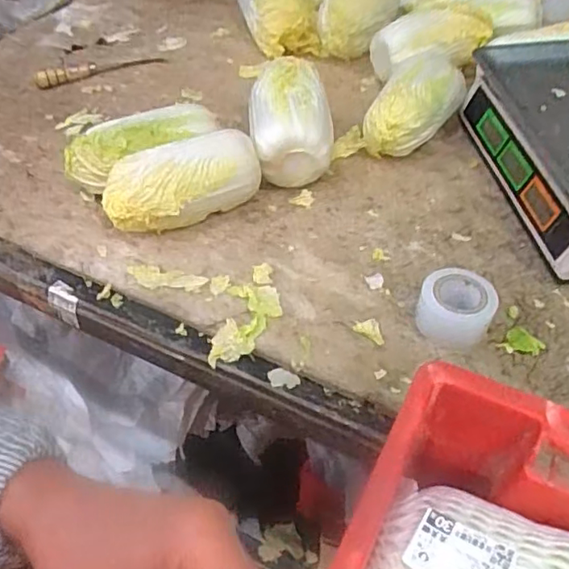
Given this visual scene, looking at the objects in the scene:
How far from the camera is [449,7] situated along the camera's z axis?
84.3 centimetres

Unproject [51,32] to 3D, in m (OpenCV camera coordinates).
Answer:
(-0.408, -0.440, 1.007)

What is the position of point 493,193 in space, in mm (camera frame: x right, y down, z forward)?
(251, -109, 705)

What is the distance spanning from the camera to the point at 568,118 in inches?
26.31

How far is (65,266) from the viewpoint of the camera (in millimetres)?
639

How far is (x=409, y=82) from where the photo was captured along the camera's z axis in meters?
0.740

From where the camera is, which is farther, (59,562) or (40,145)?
(40,145)

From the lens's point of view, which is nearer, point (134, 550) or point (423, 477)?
point (134, 550)

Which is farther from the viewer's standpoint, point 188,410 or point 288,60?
point 188,410

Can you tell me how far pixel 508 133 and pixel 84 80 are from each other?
0.613 m

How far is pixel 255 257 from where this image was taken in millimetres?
642

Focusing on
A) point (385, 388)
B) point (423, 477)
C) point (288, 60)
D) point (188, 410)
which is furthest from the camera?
point (188, 410)

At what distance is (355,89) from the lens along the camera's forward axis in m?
0.900

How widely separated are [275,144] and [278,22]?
0.312 metres

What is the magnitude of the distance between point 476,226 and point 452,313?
6.93 inches

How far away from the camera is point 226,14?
103.8cm

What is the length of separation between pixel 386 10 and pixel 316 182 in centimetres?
37.5

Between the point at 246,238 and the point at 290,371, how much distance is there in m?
0.177

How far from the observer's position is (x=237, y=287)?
0.604m

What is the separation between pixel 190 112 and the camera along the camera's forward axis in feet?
2.311

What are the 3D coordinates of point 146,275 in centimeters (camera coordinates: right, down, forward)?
(-14.9, -1.0, 61.6)

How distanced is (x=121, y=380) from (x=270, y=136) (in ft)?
2.100

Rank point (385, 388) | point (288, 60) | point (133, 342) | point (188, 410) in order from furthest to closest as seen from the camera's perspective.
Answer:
point (188, 410), point (288, 60), point (133, 342), point (385, 388)
